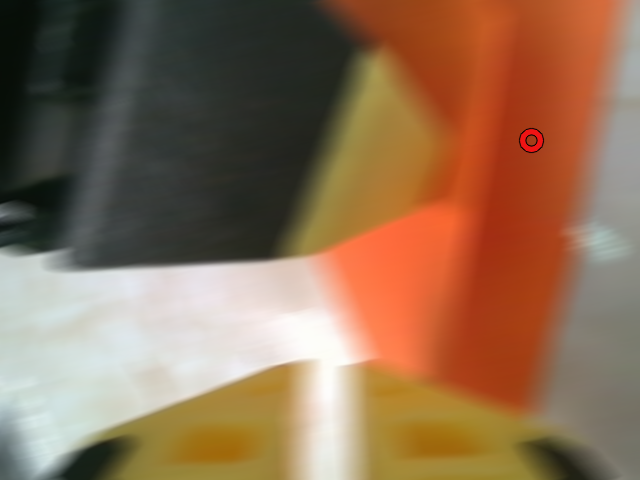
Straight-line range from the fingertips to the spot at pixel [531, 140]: 0.076 m.
